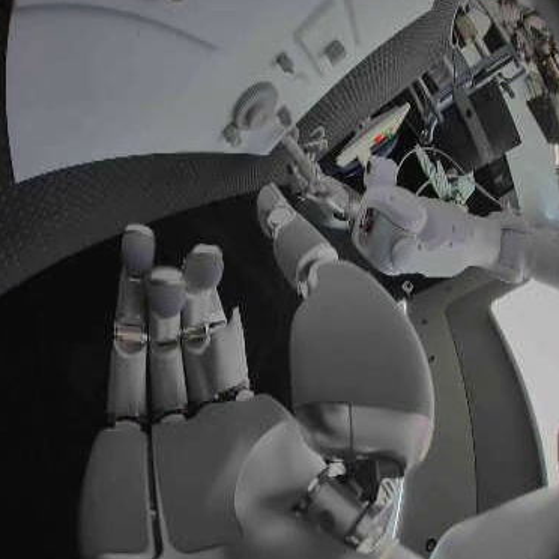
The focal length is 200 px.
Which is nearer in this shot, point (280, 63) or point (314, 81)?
point (280, 63)

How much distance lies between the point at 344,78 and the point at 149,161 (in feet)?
1.082

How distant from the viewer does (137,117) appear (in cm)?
11.8

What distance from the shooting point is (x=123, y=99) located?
9.6cm

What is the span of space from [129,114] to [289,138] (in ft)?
0.960

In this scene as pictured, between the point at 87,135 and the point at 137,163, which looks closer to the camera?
the point at 87,135

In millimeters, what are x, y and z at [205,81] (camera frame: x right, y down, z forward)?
(-61, -141, 138)

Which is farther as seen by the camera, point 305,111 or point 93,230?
point 305,111

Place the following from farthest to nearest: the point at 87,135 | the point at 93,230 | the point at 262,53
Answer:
the point at 93,230, the point at 262,53, the point at 87,135

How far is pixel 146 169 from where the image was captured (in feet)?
0.589

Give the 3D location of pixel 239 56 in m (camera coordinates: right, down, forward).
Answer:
(-0.030, -0.159, 0.135)

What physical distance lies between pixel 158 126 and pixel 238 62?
8.8 cm

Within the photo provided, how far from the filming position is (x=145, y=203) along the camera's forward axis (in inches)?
8.97

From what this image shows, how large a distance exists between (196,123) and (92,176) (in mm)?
114

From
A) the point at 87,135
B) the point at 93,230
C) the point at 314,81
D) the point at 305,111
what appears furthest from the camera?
the point at 305,111

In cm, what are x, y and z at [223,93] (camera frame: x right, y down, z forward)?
(-5.2, -15.0, 16.5)

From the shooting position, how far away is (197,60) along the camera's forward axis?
0.114m

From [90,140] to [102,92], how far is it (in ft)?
0.122

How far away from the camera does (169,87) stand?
0.117 metres

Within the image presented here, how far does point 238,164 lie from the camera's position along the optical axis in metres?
0.339

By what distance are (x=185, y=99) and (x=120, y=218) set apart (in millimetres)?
159

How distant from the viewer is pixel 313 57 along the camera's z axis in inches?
7.21

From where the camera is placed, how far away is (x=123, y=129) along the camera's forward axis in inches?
4.58
